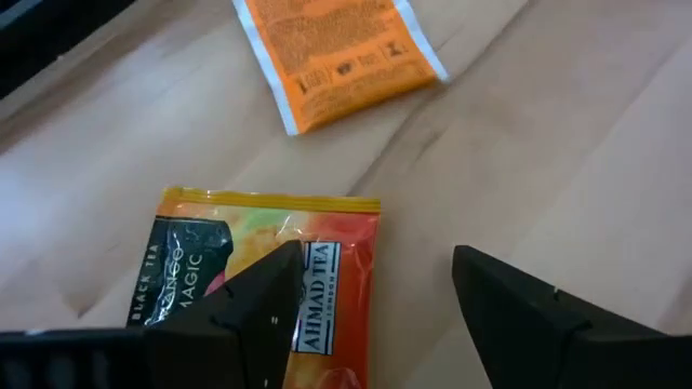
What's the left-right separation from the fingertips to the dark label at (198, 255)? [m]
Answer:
0.057 metres to the left
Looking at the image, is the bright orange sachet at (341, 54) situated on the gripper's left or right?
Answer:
left
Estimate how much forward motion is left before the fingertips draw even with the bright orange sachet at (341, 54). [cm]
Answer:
3.9 centimetres
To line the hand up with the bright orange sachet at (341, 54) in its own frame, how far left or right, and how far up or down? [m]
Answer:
0.013 metres to the left, then 0.061 metres up
